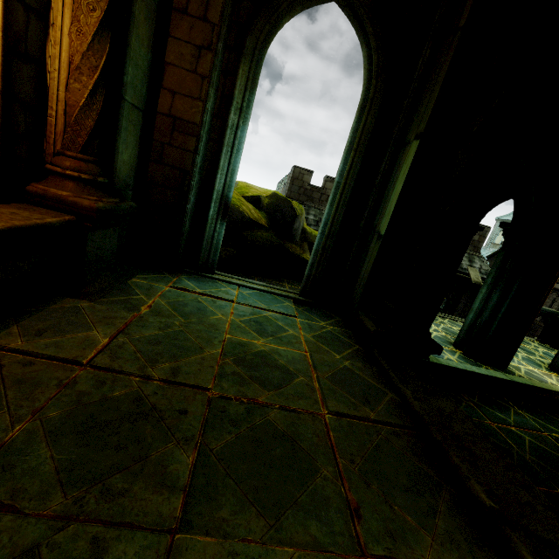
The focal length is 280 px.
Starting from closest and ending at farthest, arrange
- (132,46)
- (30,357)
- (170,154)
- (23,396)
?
(23,396)
(30,357)
(132,46)
(170,154)

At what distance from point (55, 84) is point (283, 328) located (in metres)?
4.15

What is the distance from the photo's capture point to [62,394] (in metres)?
2.08

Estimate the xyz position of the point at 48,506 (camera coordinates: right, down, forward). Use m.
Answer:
(-1.18, 1.16, 1.43)

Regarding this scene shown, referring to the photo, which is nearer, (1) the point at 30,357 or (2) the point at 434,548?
(2) the point at 434,548

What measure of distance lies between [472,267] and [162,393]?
2238cm

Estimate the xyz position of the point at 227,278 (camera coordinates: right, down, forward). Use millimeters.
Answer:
(-1047, -26, 5629)

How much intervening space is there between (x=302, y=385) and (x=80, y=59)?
177 inches

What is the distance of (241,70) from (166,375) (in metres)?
4.63

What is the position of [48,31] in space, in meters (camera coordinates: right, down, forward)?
(-2.52, -2.70, 3.05)

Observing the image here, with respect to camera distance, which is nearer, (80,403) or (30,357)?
(80,403)

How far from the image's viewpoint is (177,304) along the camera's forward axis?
4016 millimetres

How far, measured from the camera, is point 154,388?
7.82 feet

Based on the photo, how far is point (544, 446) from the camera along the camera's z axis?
4578mm

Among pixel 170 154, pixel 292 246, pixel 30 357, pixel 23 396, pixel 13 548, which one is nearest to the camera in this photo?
pixel 13 548

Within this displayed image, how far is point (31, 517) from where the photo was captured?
1353 millimetres

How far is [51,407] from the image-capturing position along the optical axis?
1.95 meters

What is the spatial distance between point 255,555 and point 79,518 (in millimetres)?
922

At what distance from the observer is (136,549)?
134 centimetres

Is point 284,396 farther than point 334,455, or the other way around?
point 284,396

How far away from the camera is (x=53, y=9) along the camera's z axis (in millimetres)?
3027

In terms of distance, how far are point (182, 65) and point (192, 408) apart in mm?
4872

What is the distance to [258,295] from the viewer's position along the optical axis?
521 cm
